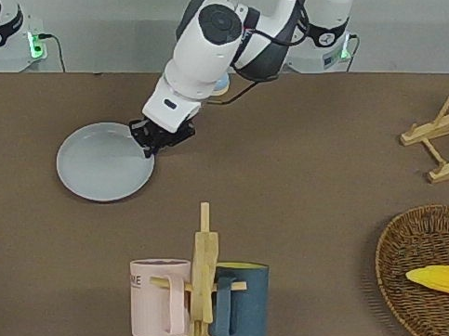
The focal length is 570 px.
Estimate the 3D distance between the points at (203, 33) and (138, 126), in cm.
25.1
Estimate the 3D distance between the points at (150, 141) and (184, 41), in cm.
25.9
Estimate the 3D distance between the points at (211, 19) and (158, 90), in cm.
15.2
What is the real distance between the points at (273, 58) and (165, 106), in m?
0.189
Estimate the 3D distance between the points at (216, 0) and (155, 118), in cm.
20.8
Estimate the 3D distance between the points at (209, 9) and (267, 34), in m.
0.122
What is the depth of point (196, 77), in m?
0.878
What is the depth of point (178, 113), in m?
0.915
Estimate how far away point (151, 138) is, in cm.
105.2
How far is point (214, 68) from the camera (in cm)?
86.1
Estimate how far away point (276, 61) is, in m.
0.921
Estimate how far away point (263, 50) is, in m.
0.912
